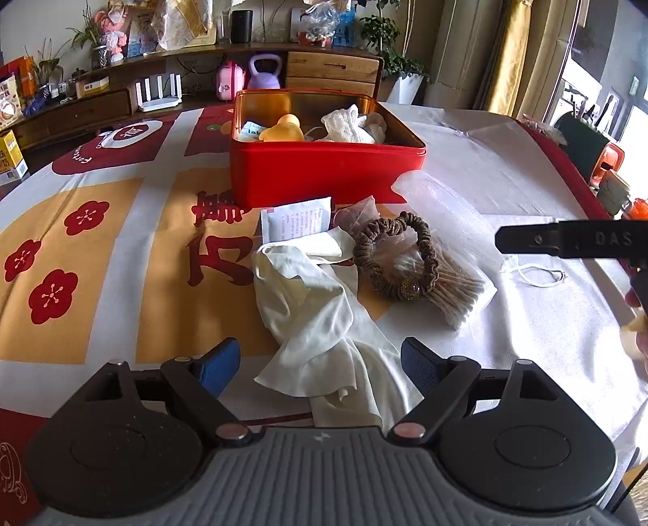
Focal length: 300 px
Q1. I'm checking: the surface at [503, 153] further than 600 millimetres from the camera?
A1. no

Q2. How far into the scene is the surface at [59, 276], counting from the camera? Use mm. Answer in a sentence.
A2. The surface at [59, 276] lies at roughly 178 millimetres from the camera.

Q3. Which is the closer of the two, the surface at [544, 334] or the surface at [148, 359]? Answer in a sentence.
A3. Of the two, the surface at [544, 334] and the surface at [148, 359], the one nearest the camera is the surface at [148, 359].

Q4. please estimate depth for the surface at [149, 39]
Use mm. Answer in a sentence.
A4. In camera coordinates, the surface at [149, 39] has a depth of 1103 millimetres.

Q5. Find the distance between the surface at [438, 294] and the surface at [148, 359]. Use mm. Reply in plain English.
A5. Straight-line distance, the surface at [438, 294] to the surface at [148, 359]: 189 millimetres.

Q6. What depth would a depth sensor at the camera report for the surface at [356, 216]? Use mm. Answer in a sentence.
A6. As far as I can tell, the surface at [356, 216] is 210 millimetres from the camera.

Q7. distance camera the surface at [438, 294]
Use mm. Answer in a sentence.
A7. Measured from the camera, the surface at [438, 294] is 194 millimetres away.

